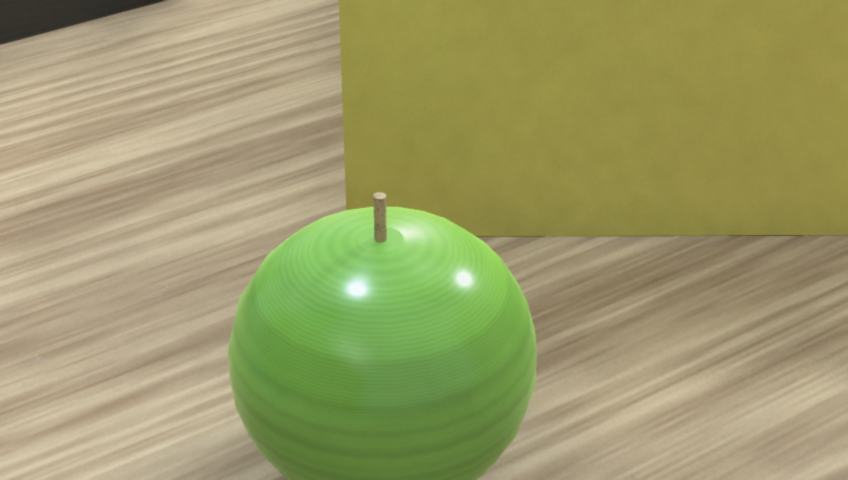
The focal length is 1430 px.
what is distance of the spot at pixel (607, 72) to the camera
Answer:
~36 centimeters
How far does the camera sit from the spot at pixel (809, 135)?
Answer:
~37 centimeters
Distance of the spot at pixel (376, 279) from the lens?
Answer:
~27 centimeters
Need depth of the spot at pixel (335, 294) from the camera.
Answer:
~27 centimeters
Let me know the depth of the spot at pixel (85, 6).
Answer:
~50 centimeters
